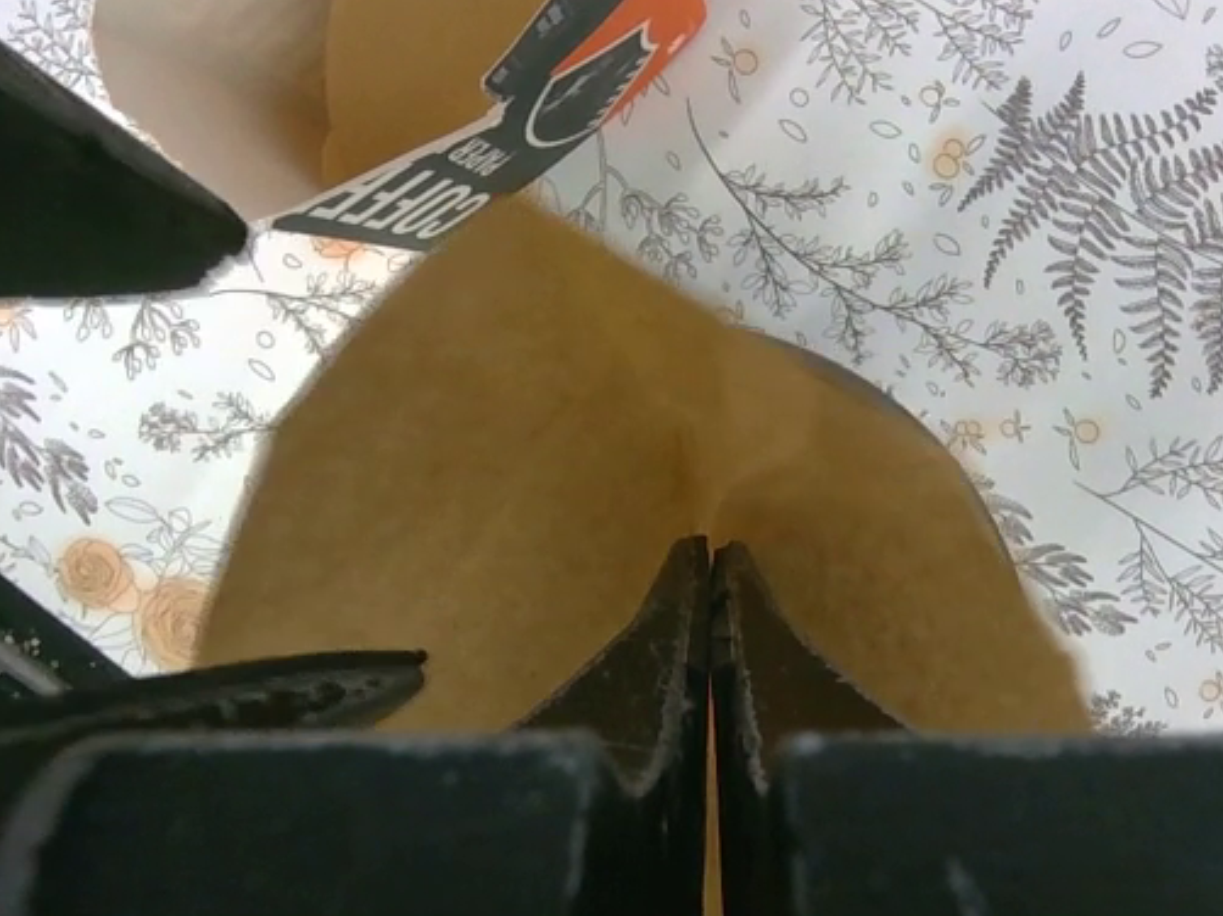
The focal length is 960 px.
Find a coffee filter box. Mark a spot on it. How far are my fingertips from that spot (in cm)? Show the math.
Where the fingertips would meet: pixel (708, 562), depth ≈ 14.9 cm
Coffee filter box: pixel (366, 45), depth ≈ 26.4 cm
Forward = object depth - fingertip depth = 26.4 - 14.9 = 11.5 cm
Right of the fingertips ≈ -9.7 cm
Down from the fingertips ≈ -13.0 cm
Total distance = √(forward² + right² + down²) = √(11.5² + (-9.7)² + (-13.0)²) = 19.9 cm
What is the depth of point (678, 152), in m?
0.34
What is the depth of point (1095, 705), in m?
0.35
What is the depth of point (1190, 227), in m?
0.33
